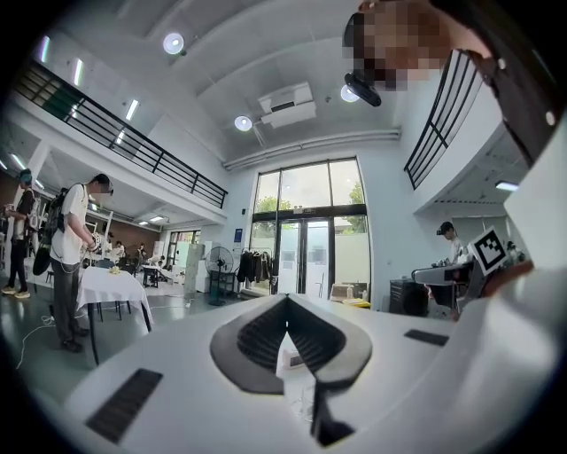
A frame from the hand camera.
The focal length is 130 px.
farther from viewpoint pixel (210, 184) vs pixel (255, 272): pixel (210, 184)
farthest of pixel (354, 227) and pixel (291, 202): pixel (291, 202)
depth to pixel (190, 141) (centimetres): 344
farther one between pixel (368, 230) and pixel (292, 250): pixel (292, 250)
